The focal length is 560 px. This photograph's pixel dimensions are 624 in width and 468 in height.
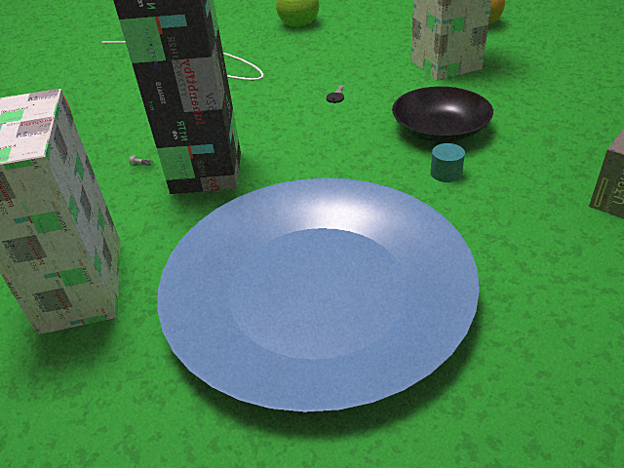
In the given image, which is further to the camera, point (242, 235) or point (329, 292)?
point (242, 235)

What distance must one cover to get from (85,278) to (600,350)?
390 millimetres

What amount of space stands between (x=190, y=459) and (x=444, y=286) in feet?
0.752

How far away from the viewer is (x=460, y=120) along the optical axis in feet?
2.169

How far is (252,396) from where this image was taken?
379mm

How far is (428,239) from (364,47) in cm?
45.2

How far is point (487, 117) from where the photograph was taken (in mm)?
632

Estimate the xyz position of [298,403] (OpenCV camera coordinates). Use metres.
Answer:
(-0.009, 0.112, 0.373)

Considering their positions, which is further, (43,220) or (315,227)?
(315,227)

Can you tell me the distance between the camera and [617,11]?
2.894 ft

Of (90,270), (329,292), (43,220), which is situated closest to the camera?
(43,220)

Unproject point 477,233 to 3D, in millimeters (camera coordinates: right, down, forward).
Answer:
(152, 0, 518)

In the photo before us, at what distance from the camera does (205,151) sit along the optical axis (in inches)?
22.16

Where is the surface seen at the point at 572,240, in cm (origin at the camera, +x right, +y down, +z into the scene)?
(23.2, 0.6, 50.2)

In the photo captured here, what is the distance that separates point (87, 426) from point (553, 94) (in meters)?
0.631

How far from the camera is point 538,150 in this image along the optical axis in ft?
2.004

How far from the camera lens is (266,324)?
0.448 metres

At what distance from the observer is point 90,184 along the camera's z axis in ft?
1.539

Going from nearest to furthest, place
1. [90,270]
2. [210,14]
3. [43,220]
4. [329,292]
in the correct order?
[43,220] → [90,270] → [329,292] → [210,14]

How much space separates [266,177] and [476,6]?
34.9 centimetres

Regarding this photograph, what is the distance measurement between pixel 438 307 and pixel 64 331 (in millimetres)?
302

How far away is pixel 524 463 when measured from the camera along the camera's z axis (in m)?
0.354

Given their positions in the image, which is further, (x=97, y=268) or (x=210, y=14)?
(x=210, y=14)
